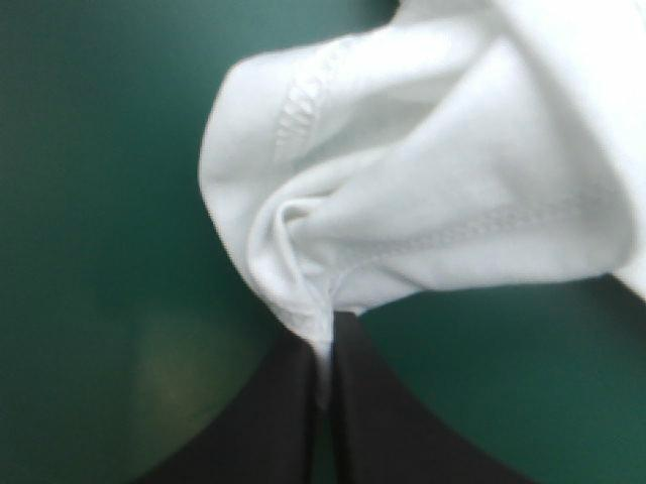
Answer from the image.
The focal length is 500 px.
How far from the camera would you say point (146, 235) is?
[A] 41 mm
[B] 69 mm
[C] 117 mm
C
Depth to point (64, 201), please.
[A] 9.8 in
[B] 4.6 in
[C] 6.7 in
B
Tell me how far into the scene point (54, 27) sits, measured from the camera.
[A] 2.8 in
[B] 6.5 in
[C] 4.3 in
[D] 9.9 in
C
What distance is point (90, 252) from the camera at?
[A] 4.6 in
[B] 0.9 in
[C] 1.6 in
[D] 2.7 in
A
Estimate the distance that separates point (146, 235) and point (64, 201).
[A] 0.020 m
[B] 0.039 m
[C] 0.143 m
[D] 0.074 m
A
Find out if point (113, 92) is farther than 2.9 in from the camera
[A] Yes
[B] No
A
